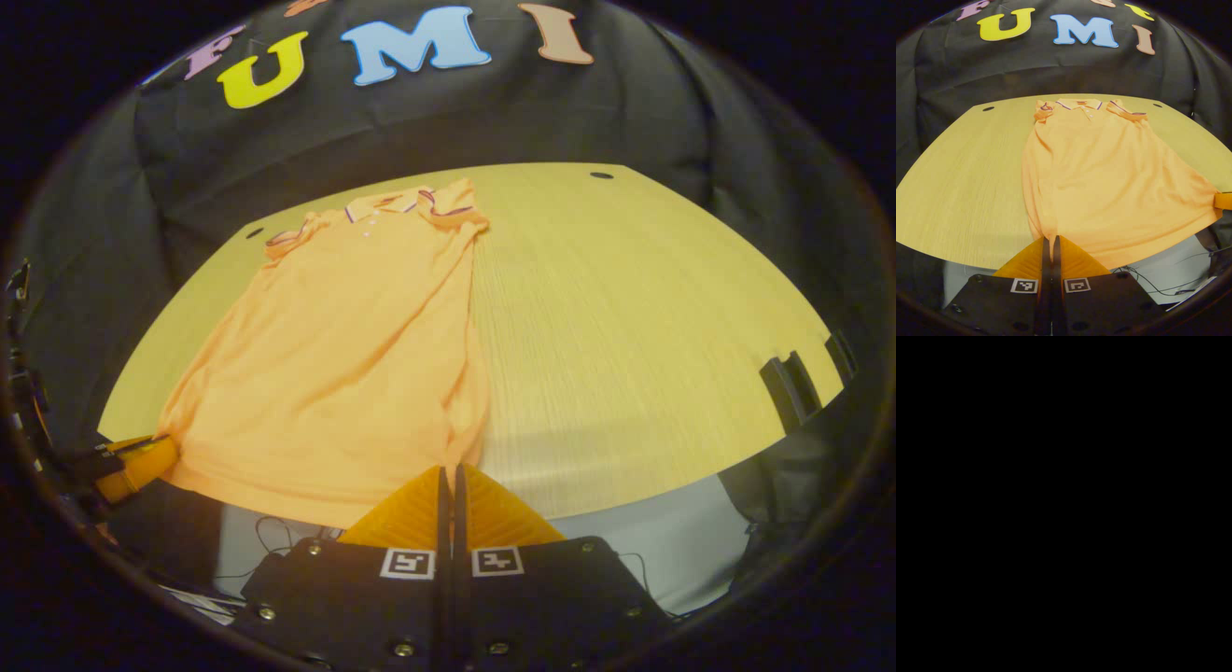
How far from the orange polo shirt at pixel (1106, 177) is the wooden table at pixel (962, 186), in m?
0.269 m
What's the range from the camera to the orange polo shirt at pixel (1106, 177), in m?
0.245 m
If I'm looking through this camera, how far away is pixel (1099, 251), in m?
0.149 m
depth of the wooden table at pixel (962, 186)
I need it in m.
0.236 m
